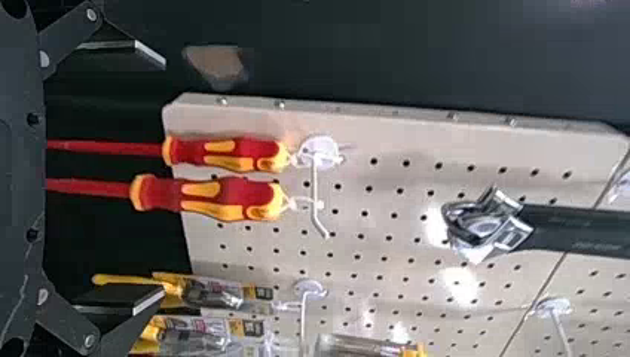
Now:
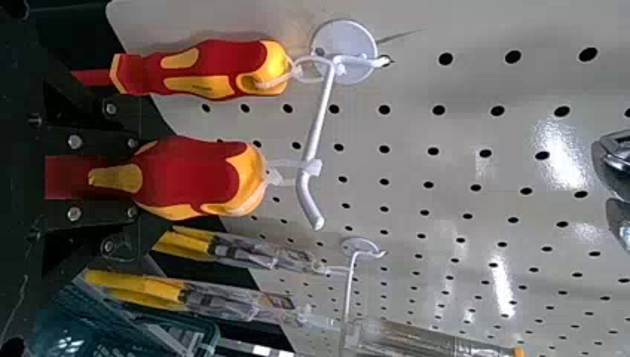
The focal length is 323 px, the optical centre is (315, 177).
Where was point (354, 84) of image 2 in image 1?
[324, 170]
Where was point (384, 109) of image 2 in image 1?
[337, 186]
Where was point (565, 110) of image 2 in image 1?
[432, 193]
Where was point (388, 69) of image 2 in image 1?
[343, 163]
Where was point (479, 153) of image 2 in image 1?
[390, 216]
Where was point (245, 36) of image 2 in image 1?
[262, 137]
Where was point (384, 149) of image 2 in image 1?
[335, 211]
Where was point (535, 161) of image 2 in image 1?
[420, 221]
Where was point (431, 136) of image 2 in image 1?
[364, 204]
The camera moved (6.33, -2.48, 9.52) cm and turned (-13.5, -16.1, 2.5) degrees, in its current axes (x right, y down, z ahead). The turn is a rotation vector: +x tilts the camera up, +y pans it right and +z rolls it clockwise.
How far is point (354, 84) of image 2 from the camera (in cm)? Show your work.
In image 1: (324, 170)
Lens distortion: small
With the camera's turn undone = (324, 170) rotated by (13.5, 16.1, -2.5) degrees = (418, 87)
Parallax in x = 418 − 354 = 64 px
Pixels from centre = 418 − 315 = 103 px
Depth = (focal length × move right − pixels from centre × move ahead) / parallax = (323 × 6.33 − 103 × 9.52) / 64 = (2044.59 − 980.56) / 64 = 1064.03 / 64 = 16.6 cm
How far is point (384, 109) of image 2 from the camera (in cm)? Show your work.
In image 1: (337, 186)
Lens distortion: small
With the camera's turn undone = (337, 186) rotated by (13.5, 16.1, -2.5) degrees = (433, 103)
Parallax in x = 433 − 384 = 49 px
Pixels from centre = 433 − 315 = 118 px
Depth = (focal length × move right − pixels from centre × move ahead) / parallax = (323 × 6.33 − 118 × 9.52) / 49 = (2044.59 − 1123.36) / 49 = 921.23 / 49 = 18.8 cm
